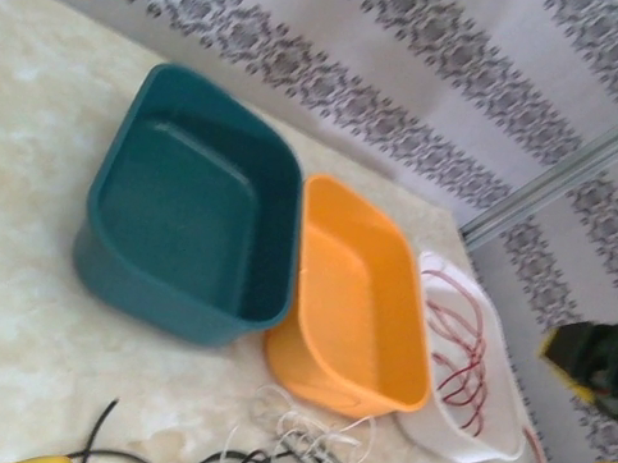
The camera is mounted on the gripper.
(1) Hey, how wide's the teal bin located at x=187, y=239? Answer in a sentence.
Solution: The width across the teal bin located at x=187, y=239 works out to 16.3 cm.
(2) Distance of the teal bin located at x=187, y=239 from the lens? Answer in a sentence.
Solution: The estimated depth of the teal bin located at x=187, y=239 from the camera is 43.9 cm.
(3) distance from the teal bin located at x=187, y=239 to the orange bin located at x=347, y=349? Answer in a sentence.
Solution: A string stretched from the teal bin located at x=187, y=239 to the orange bin located at x=347, y=349 would measure 19.3 cm.
